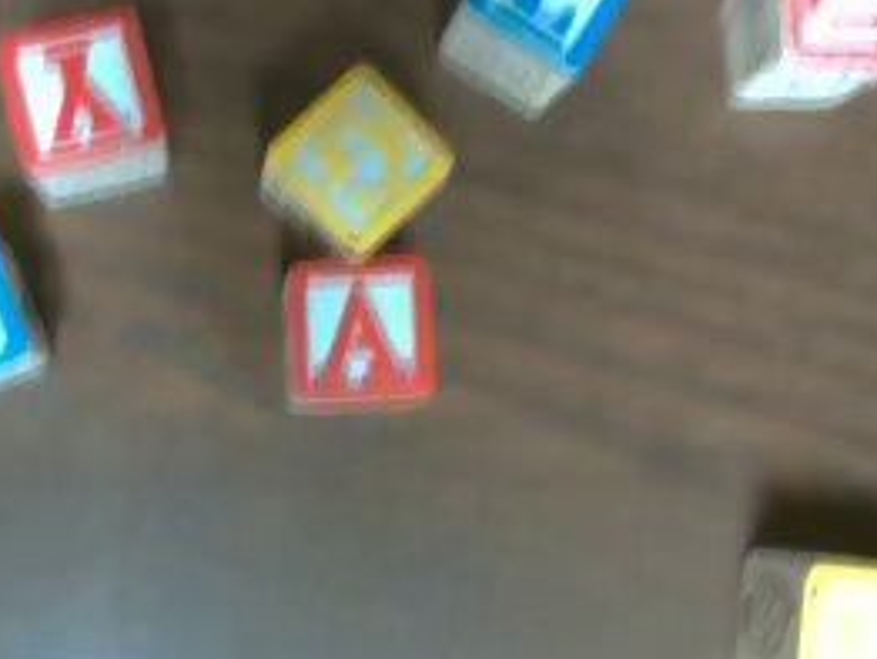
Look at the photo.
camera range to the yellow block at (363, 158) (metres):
0.233
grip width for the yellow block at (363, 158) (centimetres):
3.2
